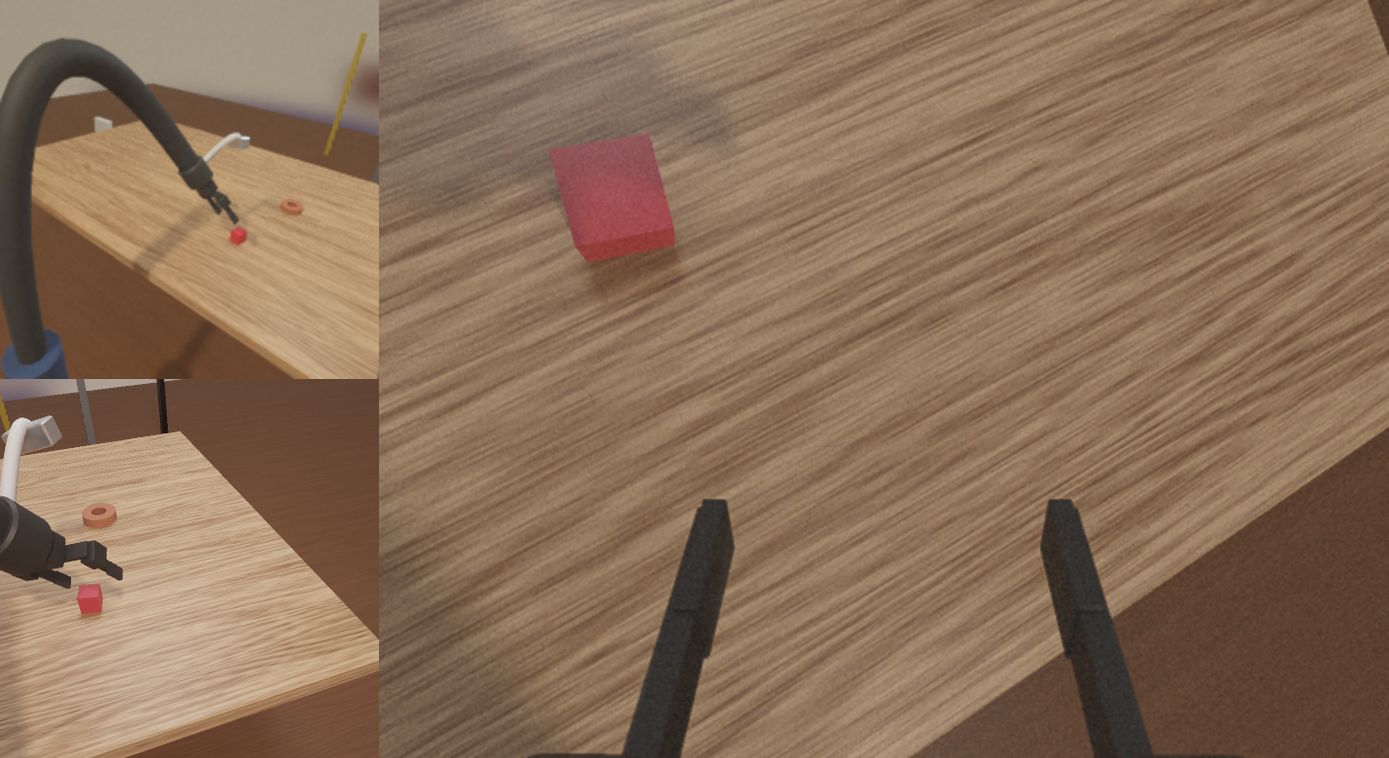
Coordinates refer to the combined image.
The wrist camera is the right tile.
### Given the gripper's current pointing direction, how far ahead of the fingertips is the cube located at column 613, row 196?
Estimated 12.1 cm.

### My fingers vs the cube located at column 613, row 196: how far apart, left to right?
About 9.0 cm to the left, I think.

